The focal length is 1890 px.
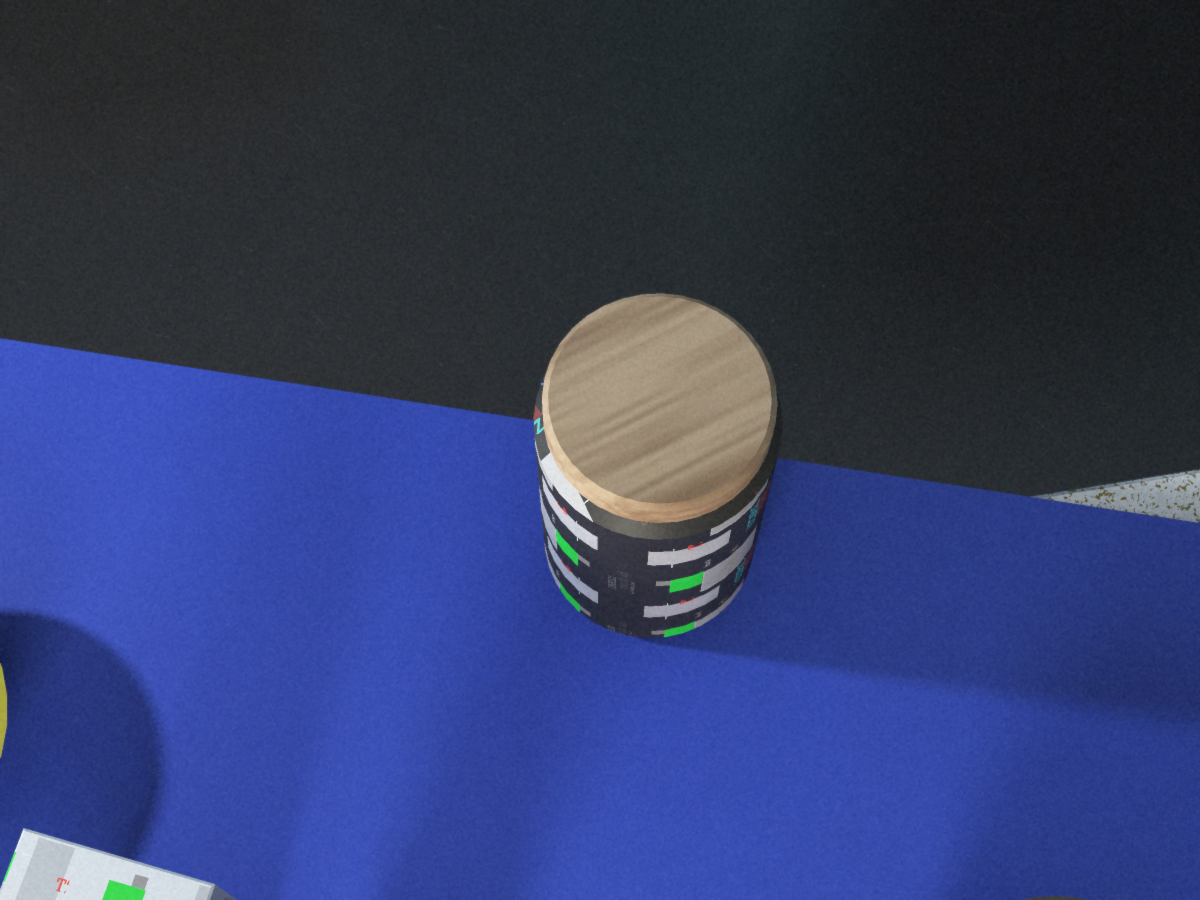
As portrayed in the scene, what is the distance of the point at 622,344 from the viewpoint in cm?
60.3

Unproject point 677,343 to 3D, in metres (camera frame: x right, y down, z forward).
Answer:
(0.025, -0.034, 0.603)

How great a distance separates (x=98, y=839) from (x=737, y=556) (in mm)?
258

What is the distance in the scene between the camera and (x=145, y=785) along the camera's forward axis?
0.70m

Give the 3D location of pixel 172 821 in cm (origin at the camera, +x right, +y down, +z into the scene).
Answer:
(-15.8, 13.7, 69.6)

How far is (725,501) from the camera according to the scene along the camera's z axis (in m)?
0.60

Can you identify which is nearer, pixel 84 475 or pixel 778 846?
pixel 778 846

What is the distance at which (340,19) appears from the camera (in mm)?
1679

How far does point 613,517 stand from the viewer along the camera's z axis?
600mm

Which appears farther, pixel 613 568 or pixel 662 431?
pixel 613 568

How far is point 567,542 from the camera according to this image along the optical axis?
0.65 m

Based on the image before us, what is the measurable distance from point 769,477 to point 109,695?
274mm

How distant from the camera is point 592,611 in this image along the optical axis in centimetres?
70.3

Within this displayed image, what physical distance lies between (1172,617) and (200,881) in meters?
0.38

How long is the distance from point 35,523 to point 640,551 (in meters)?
0.26

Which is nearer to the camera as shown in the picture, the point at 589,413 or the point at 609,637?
the point at 589,413

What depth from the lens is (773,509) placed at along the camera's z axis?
0.74m
